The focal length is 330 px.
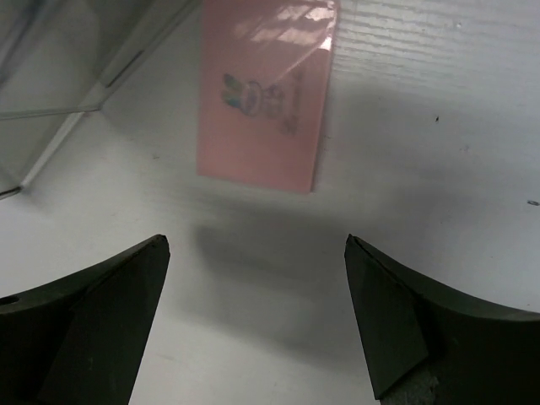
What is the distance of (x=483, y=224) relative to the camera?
136 millimetres

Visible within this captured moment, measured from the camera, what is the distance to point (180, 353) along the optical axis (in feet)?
0.657

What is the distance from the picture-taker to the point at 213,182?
0.156 meters

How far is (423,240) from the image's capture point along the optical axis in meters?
0.144

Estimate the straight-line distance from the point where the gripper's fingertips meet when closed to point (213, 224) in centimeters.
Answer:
2.7

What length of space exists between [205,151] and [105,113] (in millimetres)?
53

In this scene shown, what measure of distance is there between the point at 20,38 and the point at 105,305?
140 mm

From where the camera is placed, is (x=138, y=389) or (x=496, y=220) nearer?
(x=496, y=220)

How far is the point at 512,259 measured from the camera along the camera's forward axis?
13.9cm

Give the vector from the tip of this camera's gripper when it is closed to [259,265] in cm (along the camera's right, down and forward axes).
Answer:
(0.1, 1.2, 1.7)

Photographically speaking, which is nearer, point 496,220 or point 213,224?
point 496,220

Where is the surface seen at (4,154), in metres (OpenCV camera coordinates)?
(-0.145, -0.029, 0.178)

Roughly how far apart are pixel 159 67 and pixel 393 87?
3.86 inches

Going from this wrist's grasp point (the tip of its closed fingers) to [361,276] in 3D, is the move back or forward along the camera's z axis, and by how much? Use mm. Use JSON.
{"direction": "back", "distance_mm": 22}

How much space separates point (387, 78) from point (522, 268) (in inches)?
3.90

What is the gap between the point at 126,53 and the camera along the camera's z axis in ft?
0.472

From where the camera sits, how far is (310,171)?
5.68 inches

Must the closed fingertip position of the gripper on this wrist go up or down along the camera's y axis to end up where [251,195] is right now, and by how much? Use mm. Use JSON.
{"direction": "up", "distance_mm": 22}

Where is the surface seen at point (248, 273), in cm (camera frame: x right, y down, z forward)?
(-1.1, 3.4, 17.0)

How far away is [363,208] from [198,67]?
0.093 m

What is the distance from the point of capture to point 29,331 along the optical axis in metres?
0.065

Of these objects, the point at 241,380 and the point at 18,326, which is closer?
the point at 18,326

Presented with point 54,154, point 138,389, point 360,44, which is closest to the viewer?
point 360,44

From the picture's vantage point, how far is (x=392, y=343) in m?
0.095

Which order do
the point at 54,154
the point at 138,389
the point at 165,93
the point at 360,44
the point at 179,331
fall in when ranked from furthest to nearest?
the point at 138,389
the point at 179,331
the point at 54,154
the point at 165,93
the point at 360,44

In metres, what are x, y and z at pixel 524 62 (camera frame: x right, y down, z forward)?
(0.089, -0.051, 0.115)

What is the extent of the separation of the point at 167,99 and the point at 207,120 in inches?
0.81
